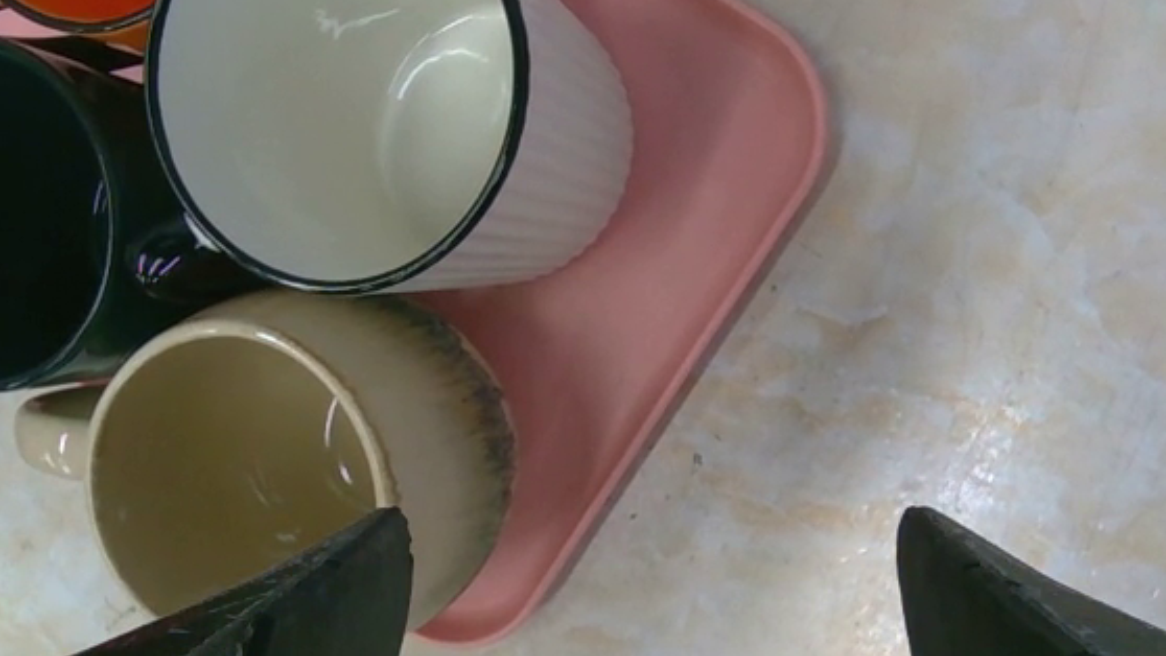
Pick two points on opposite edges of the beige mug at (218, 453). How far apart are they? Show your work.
Actual size ≈ 13.4 cm
Endpoints: (19, 443), (513, 468)
Size in the image = √((513 - 19)² + (468 - 443)²) = 495 px
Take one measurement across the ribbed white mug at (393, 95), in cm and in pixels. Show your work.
Actual size ≈ 11.5 cm
Endpoints: (149, 95), (623, 95)
Size in the image = 623 - 149 = 474 px
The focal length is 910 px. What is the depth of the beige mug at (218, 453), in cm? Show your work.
Depth = focal length × actual size / size in the image = 910 × 13.4 / 495 = 24.6 cm
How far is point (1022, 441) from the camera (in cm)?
26.4
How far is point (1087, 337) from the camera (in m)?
0.257
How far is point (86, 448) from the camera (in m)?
0.222
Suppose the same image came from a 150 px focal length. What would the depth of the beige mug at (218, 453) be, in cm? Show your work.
Depth = focal length × actual size / size in the image = 150 × 13.4 / 495 = 4.1 cm
